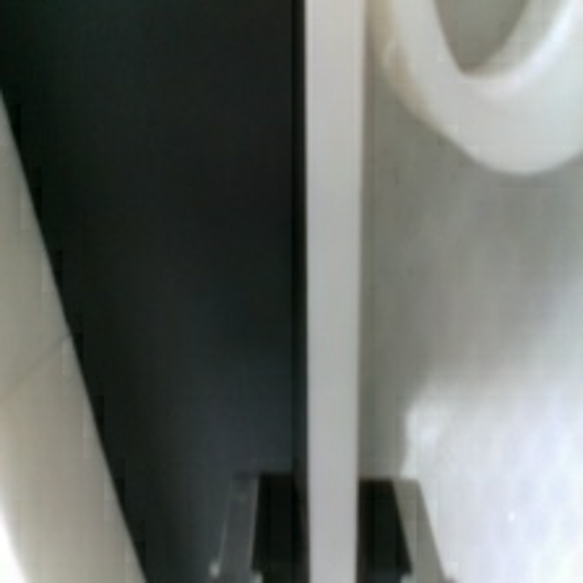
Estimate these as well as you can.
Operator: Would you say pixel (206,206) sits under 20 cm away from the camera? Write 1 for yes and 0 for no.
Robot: 1
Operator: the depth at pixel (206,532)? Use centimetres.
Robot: Its depth is about 11.6 cm.
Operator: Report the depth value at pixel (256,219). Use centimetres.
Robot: 9.9 cm or so.
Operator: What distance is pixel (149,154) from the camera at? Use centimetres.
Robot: It's roughly 9.9 cm from the lens.
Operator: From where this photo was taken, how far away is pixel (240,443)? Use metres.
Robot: 0.110 m or so.
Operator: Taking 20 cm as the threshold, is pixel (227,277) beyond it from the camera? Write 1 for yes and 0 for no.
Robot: 0
